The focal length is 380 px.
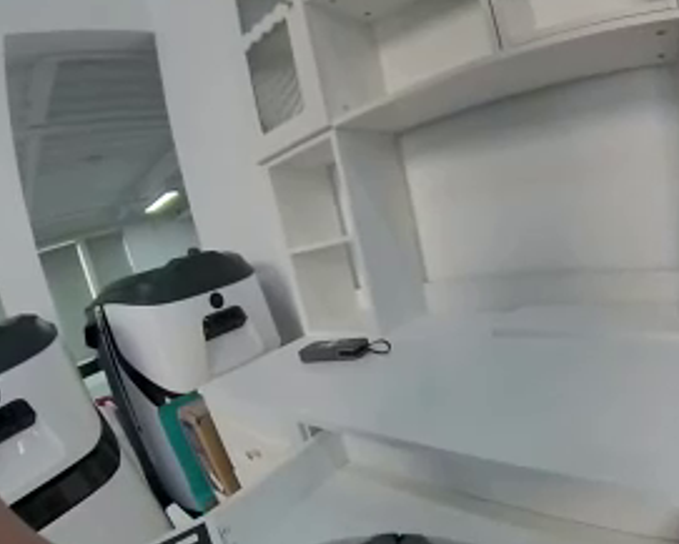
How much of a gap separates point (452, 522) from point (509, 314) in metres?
0.531

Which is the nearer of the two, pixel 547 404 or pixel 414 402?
pixel 547 404

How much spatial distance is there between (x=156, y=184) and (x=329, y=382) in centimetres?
572.7

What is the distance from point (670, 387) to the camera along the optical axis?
36.2 cm

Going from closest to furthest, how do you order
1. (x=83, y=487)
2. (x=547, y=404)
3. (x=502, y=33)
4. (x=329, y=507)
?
(x=547, y=404)
(x=329, y=507)
(x=502, y=33)
(x=83, y=487)

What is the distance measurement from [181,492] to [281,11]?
143.4cm

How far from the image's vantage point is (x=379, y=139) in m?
0.978

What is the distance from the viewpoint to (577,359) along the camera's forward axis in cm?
51.6

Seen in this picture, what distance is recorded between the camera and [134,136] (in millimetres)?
3793

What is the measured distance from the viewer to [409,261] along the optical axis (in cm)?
102.2

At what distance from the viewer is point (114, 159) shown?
4.206 m

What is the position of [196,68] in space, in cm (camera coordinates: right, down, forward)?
(-65.8, -93.2, 167.9)

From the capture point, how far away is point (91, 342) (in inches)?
53.86

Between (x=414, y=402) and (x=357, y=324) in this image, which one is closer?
(x=414, y=402)

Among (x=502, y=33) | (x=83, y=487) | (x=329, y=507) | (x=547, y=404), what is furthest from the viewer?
(x=83, y=487)

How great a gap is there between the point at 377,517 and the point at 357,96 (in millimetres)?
913

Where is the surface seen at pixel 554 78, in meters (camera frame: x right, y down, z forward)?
(0.421, -0.419, 0.688)

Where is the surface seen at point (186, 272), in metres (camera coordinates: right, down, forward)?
(-0.495, -0.010, 1.230)

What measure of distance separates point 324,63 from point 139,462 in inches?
64.64

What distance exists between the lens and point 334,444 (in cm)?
60.4

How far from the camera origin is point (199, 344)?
1.176 meters

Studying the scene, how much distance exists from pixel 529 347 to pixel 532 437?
0.285 metres

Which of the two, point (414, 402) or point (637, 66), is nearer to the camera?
point (414, 402)
